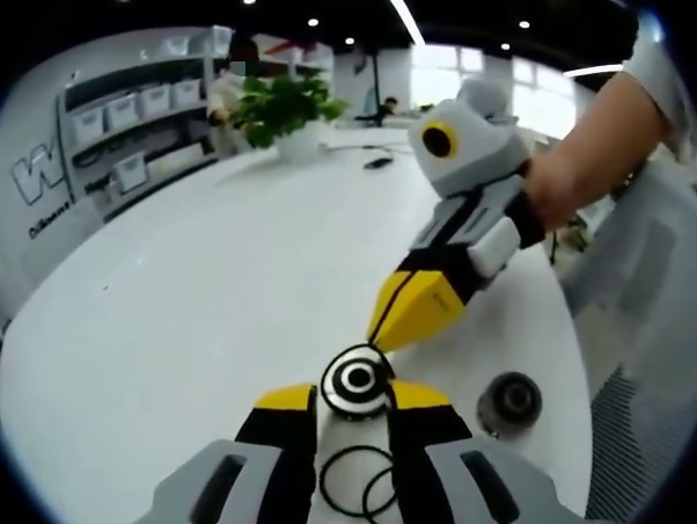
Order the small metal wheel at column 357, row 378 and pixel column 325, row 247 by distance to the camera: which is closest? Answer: small metal wheel at column 357, row 378
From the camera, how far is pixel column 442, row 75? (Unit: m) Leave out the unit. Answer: 3.435
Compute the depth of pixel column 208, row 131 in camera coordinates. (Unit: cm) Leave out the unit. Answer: 207.1
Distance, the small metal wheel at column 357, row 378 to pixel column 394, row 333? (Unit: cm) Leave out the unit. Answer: 3.6
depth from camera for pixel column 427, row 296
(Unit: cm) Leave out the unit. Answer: 11.7
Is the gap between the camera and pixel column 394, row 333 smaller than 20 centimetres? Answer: yes
